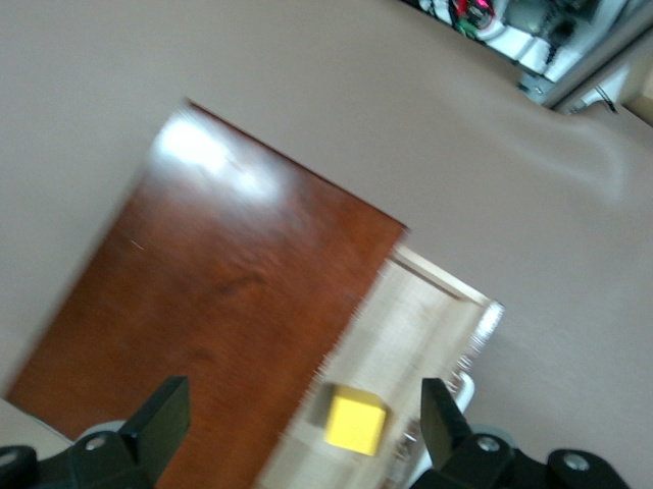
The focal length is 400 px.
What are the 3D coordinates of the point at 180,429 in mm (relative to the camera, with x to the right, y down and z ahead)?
(-54, 65, 142)

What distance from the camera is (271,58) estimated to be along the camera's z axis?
0.616 m

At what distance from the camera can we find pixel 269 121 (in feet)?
1.993

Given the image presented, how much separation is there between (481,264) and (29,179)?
0.707 m

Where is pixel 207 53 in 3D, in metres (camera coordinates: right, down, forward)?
(-0.193, -0.310, 0.621)

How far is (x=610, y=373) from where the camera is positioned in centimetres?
55.7

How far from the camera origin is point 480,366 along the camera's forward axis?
22.24 inches

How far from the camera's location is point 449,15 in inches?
24.13

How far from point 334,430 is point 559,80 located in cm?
54.7

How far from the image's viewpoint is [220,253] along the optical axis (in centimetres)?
38.0

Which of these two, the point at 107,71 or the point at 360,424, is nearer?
the point at 360,424

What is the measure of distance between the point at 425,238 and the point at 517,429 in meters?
0.300

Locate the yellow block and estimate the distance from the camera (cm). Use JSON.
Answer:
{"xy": [353, 421], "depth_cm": 40.2}

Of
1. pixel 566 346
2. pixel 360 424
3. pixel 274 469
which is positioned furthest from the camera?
pixel 566 346

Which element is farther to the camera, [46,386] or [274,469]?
[274,469]

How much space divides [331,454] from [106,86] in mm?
634

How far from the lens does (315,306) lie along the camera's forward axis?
37.1cm

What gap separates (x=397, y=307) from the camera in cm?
45.6
